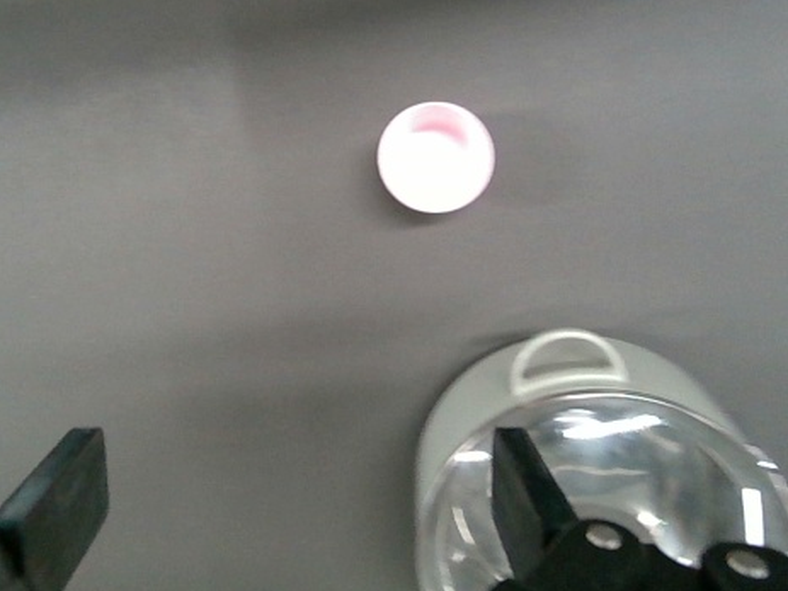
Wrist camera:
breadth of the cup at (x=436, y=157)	9.0cm
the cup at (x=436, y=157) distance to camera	52.2cm
